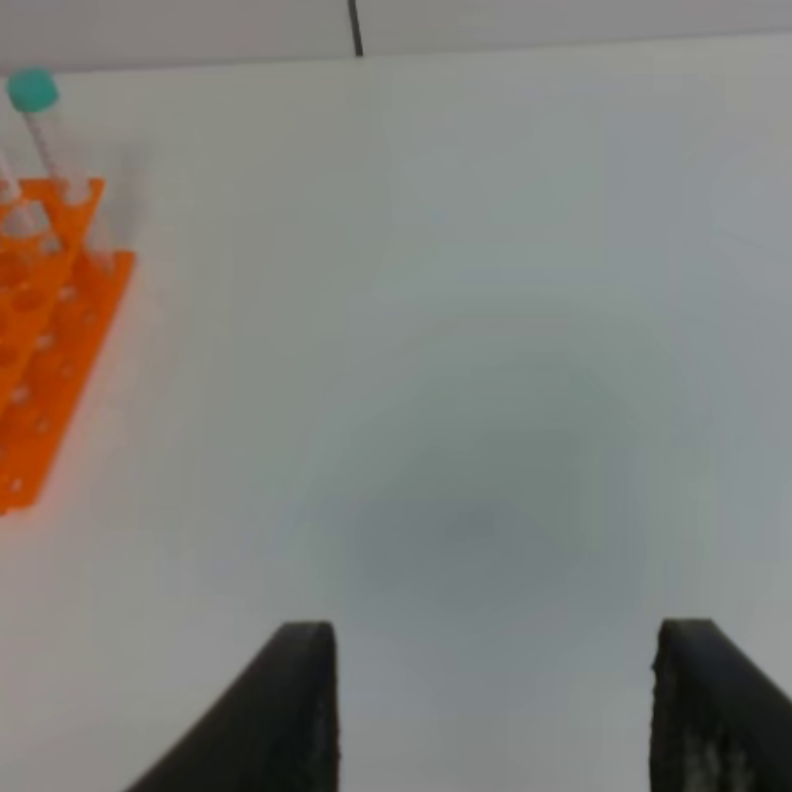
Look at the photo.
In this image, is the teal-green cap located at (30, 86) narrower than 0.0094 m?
No
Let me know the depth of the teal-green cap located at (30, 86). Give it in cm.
Roughly 46.7 cm
